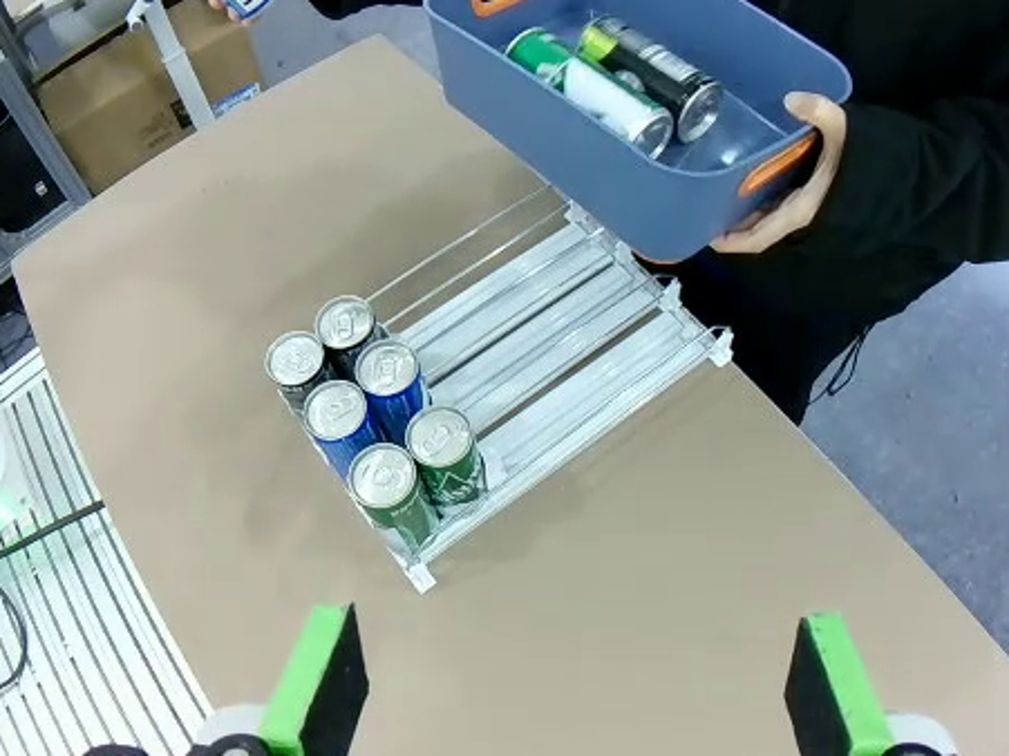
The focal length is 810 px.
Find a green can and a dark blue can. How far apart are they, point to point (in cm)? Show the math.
Green can: at (636, 117), depth ≈ 52.8 cm
Dark blue can: at (388, 367), depth ≈ 63.3 cm
Offset in the image plane ≈ 25.3 cm
Depth offset = 63.3 - 52.8 = 10.5 cm
Distance = √(offset in the image plane² + depth offset²) = √(25.3² + 10.5²) = 27.4 cm
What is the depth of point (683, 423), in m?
0.762
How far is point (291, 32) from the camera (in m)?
2.323
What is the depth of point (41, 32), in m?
1.844
